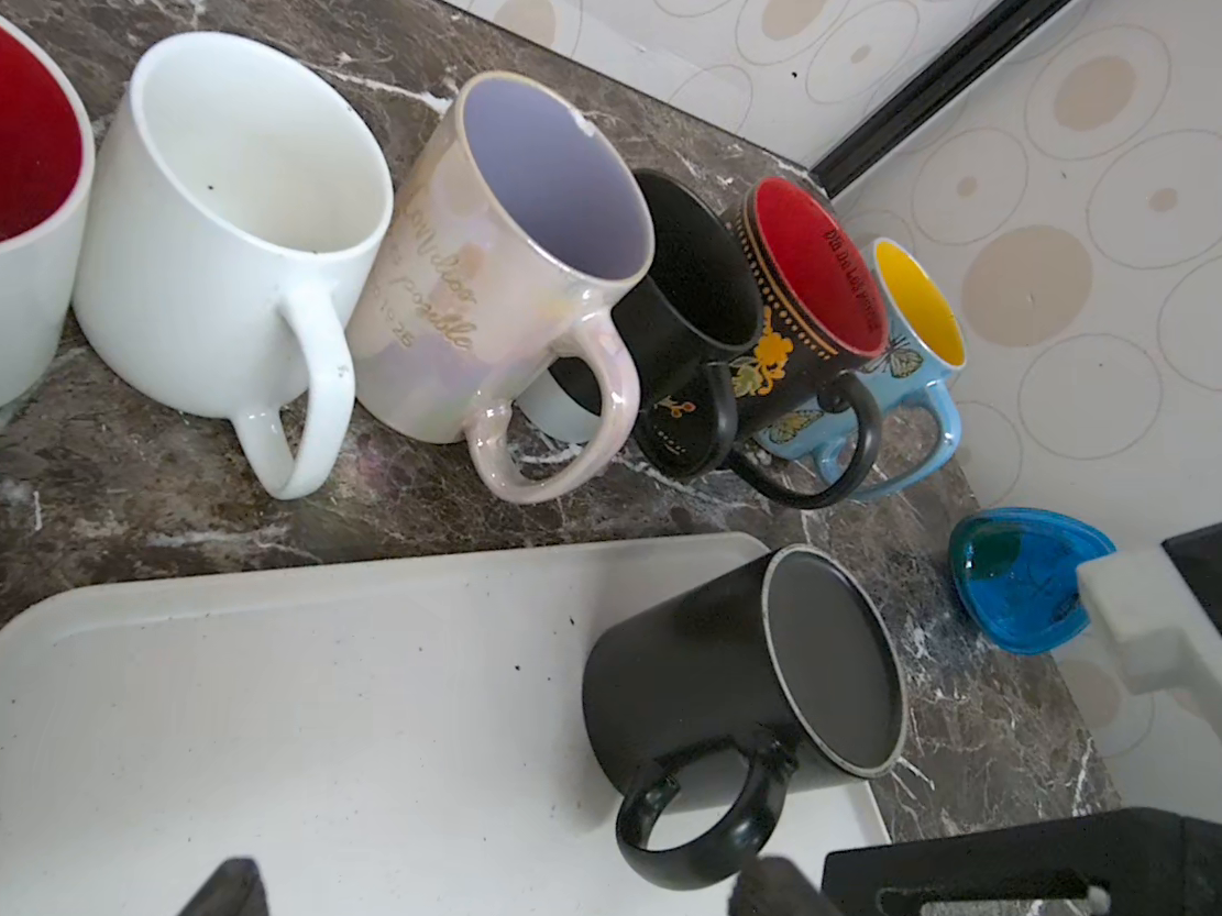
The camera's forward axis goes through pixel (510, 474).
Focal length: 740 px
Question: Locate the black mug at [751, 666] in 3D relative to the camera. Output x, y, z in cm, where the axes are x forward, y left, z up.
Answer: [25.2, -8.4, -5.9]

